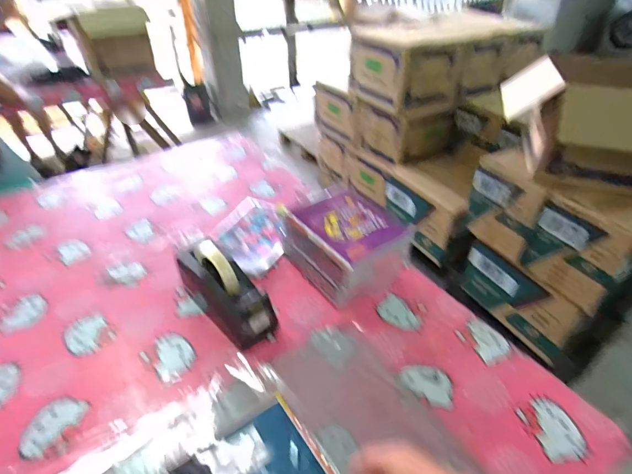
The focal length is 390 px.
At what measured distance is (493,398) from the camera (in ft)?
1.86

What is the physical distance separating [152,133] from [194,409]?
1.93m

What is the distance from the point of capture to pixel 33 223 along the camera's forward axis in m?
0.92

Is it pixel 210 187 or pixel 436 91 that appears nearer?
pixel 210 187

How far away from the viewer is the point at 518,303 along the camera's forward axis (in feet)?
4.68

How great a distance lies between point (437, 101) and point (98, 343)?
1766 millimetres

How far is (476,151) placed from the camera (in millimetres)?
1877

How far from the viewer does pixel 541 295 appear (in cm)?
132.2

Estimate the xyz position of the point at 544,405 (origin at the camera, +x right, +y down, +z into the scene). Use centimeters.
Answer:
(33.0, 24.4, 55.7)

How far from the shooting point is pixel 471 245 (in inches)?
62.33

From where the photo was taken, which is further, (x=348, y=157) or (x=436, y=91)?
(x=348, y=157)

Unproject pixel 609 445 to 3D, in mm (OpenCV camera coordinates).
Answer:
(390, 277, 511)

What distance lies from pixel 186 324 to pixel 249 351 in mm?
132

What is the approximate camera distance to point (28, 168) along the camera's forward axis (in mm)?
1668

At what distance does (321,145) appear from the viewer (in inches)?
102.68

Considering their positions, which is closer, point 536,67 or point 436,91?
point 536,67

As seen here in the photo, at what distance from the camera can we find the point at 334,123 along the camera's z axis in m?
2.24

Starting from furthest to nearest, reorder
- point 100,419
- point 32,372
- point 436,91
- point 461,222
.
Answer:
point 436,91 > point 461,222 > point 32,372 > point 100,419

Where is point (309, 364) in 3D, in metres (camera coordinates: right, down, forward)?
(-0.011, 0.203, 0.612)

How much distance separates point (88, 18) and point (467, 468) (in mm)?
1969

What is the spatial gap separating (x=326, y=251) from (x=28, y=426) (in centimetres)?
49.7

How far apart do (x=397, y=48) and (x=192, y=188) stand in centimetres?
119.9

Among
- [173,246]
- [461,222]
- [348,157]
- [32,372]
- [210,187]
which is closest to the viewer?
[32,372]
